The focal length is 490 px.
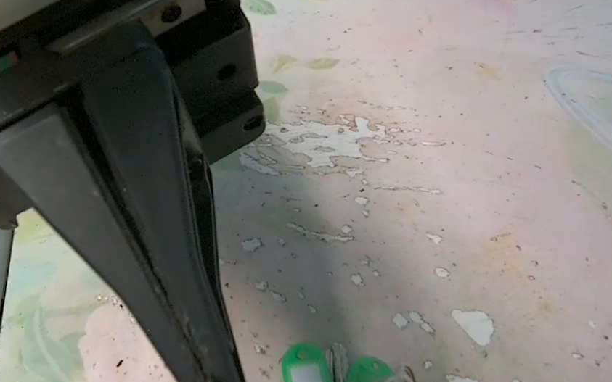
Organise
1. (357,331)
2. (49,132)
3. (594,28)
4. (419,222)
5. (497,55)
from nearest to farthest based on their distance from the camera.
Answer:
(49,132), (357,331), (419,222), (497,55), (594,28)

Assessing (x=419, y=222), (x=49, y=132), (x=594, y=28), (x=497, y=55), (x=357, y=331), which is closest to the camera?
(x=49, y=132)

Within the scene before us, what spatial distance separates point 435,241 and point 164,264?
0.239 meters

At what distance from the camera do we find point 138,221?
99 millimetres

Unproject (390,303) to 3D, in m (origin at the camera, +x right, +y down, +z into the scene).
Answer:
(0.043, 0.057, 0.281)

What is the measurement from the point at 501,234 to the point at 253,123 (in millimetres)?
214

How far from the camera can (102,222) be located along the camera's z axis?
0.097 metres

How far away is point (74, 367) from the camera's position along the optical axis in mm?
239

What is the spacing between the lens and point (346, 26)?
47.6 centimetres

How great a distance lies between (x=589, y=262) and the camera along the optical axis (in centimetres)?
31.2

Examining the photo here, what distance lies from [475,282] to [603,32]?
12.30 inches

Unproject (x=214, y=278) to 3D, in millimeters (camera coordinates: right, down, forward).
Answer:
(-21, 18, 109)

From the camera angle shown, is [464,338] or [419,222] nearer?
[464,338]

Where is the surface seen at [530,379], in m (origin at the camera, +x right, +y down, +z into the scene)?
(0.104, 0.085, 0.260)

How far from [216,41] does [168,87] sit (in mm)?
25

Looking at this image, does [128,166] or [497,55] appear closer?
[128,166]

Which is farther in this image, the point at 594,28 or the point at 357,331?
the point at 594,28

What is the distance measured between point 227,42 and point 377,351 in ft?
0.606

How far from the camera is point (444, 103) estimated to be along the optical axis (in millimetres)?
404

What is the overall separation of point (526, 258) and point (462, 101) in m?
0.142

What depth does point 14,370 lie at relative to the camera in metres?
0.235

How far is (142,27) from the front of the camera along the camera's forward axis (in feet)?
0.366

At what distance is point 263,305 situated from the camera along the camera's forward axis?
27.3 cm
